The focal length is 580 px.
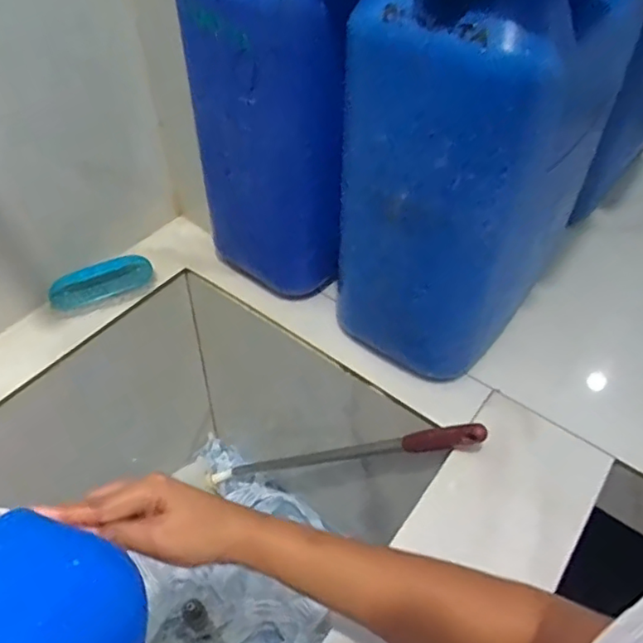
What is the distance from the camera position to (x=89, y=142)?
67.3 cm

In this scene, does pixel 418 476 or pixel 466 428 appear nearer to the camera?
pixel 466 428

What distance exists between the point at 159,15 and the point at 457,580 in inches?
23.88

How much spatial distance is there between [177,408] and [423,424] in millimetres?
465

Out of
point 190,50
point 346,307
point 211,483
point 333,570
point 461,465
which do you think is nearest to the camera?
point 333,570

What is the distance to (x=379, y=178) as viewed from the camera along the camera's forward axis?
47.5 cm

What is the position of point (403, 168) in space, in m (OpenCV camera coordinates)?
(0.065, -0.122, 0.455)

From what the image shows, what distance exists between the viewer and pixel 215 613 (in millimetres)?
821

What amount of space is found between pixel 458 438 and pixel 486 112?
0.315 meters

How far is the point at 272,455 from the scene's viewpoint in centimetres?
99.0

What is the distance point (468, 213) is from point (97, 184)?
475 millimetres

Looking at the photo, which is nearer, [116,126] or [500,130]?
[500,130]

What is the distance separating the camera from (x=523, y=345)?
1027 millimetres

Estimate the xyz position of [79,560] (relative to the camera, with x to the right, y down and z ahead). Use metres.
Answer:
(-0.126, 0.124, 0.307)

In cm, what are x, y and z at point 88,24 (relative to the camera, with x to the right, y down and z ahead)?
(-25.2, -32.1, 59.9)

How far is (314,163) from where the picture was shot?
21.33 inches

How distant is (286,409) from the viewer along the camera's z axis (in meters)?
0.932

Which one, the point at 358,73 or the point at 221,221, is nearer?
the point at 358,73

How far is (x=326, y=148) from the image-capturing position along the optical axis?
525 mm

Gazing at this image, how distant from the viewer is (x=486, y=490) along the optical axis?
1.949 feet

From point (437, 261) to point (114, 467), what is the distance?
65.1cm

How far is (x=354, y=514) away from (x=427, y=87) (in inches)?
28.22

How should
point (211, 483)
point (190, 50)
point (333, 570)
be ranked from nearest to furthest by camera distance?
point (333, 570) → point (190, 50) → point (211, 483)
